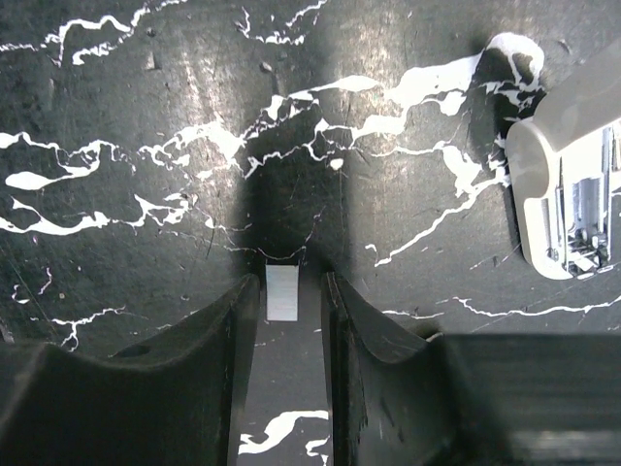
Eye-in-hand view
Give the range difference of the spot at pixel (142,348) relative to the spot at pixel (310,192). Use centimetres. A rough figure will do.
-6 cm.
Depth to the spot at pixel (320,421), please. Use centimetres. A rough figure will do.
18 cm.
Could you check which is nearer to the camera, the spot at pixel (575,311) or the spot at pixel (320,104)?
The spot at pixel (320,104).
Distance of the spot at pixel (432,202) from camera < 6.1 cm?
No.
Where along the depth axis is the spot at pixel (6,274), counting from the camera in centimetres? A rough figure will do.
15 cm.
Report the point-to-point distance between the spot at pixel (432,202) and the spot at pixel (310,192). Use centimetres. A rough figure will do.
4 cm.
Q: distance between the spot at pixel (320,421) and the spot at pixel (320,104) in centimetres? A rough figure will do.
14 cm.
